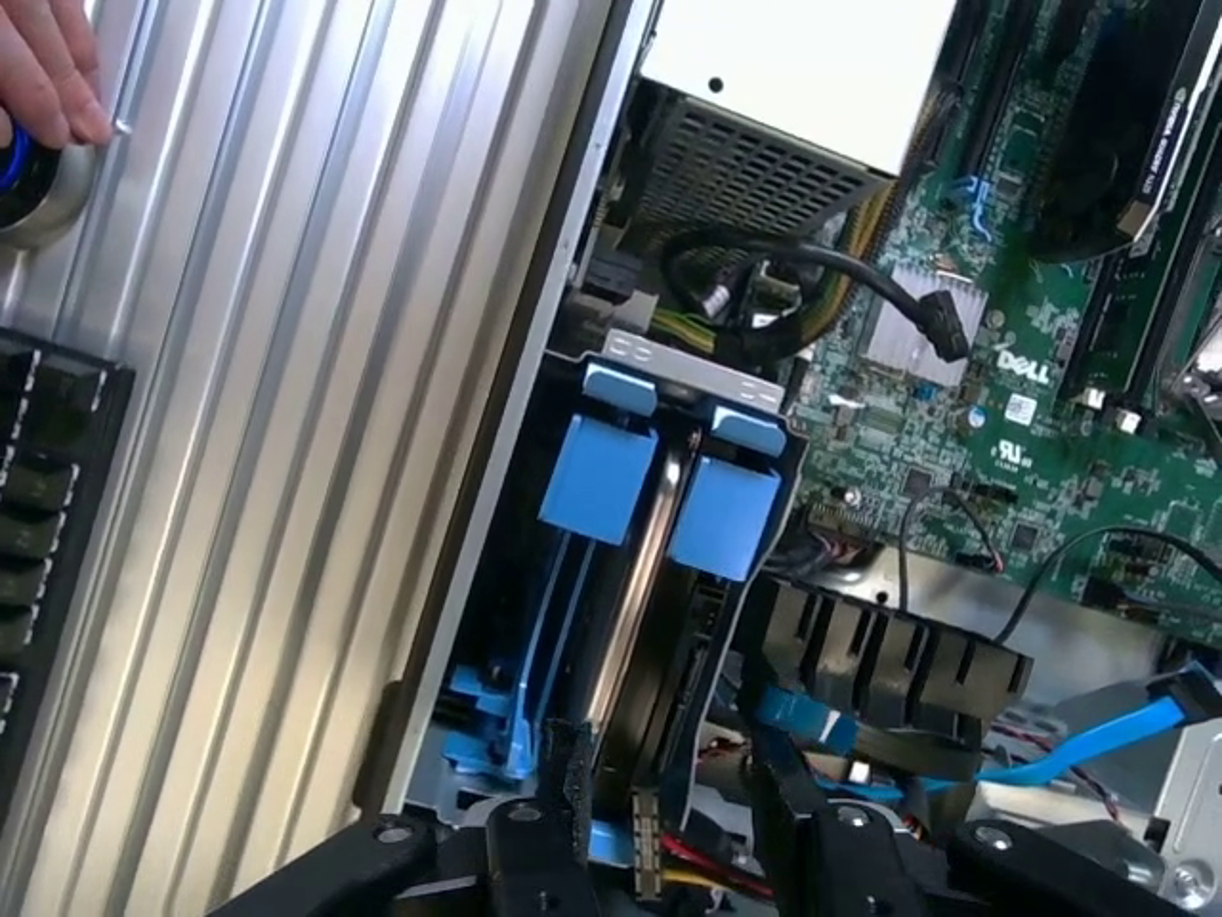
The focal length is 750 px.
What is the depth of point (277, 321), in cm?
31.5
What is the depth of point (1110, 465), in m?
0.342
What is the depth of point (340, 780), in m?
0.335
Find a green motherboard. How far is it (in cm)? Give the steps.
Position in the image: (1054, 467)
Opposite edges: (1007, 104), (1007, 577)
Span in the image = 577 - 104 = 473 px
True span: about 20.9 cm
Distance from the camera = focal length * true span / span in the image = 750 * 20.9 / 473 = 33.1 cm
